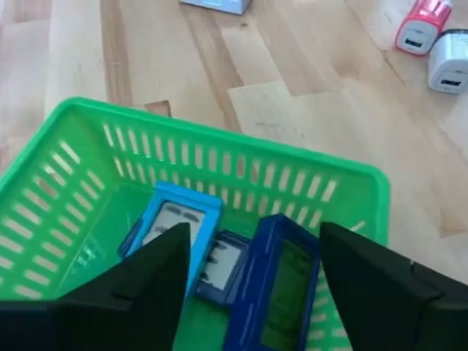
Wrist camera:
After mirroring the image left-to-right, is the white cube located at 455,58 on the left or right side? left
When laying out callouts, which side of the pink cube located at 421,25, right or left, is nearer the gripper? left
Tapping the pink cube located at 421,25 on its left edge sends it which way, toward the centre or away from the centre of the image? away from the centre
Suppose a sheet of paper hides the photo's left half. Would most of the white cube located at 455,58 be hidden? no
